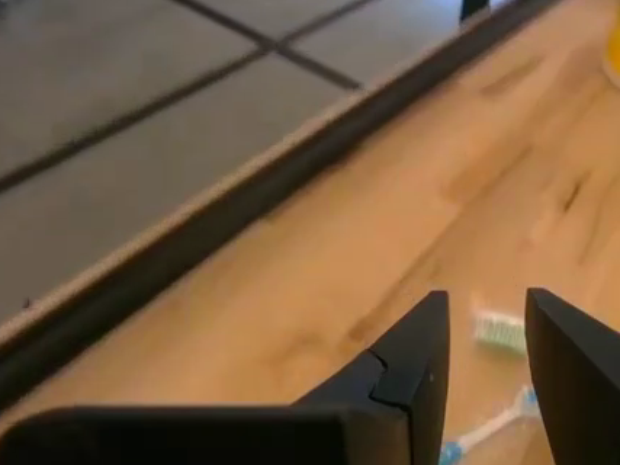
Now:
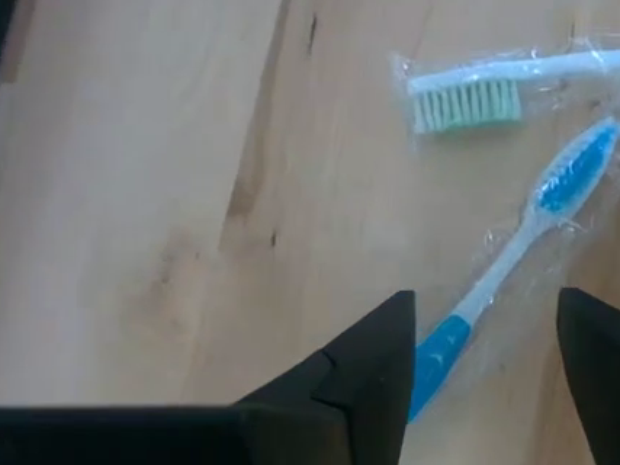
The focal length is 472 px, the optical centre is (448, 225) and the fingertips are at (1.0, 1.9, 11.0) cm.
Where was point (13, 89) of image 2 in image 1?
[271, 227]
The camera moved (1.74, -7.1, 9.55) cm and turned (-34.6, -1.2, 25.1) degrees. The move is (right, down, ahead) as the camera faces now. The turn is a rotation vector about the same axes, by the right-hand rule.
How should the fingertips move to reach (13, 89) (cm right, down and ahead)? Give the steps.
Same point in image 1: (271, 227)
Lens distortion: small
Corrected for the turn = (271, 227) rotated by (34.6, 1.2, -25.1) degrees = (209, 9)
Parallax in x = 209 − 13 = 196 px
Pixels from centre = 209 − 448 = -239 px
Depth = (focal length × move right − pixels from centre × move ahead) / parallax = (472 × 1.74 − (-239) × 9.55) / 196 = (821.28 − (-2282.45)) / 196 = 3103.73 / 196 = 15.8 cm
Right of the camera = (x − centre x) × depth / focal length = (13 − 448) × 15.8 / 472 = -14.6 cm
Down from the camera = (y − centre y) × depth / focal length = (89 − 225) × 15.8 / 472 = -4.6 cm
From the fingertips = (right, down, depth) − fingertips = (-14.6, -4.6, 15.8) − (1.0, 1.9, 11.0) = (-15.6, -6.5, 4.8) cm
Is that point where the fingertips would close? no
